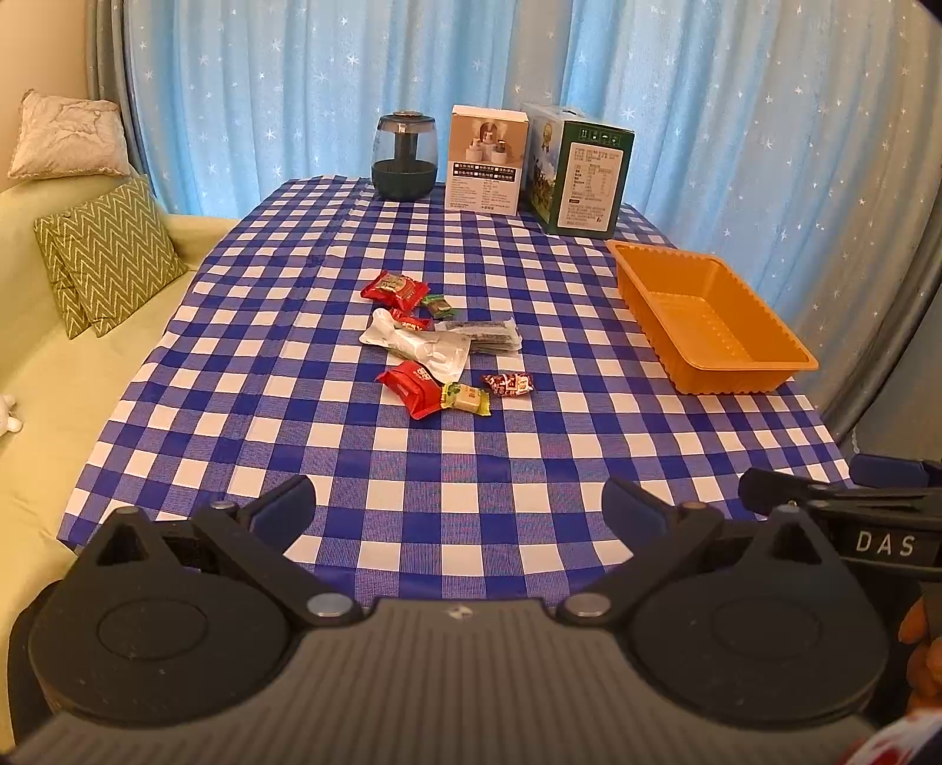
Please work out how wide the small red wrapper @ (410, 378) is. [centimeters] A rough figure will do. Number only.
3

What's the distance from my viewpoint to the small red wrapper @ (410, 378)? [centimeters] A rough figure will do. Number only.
38

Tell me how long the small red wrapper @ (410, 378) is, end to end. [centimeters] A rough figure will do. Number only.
5

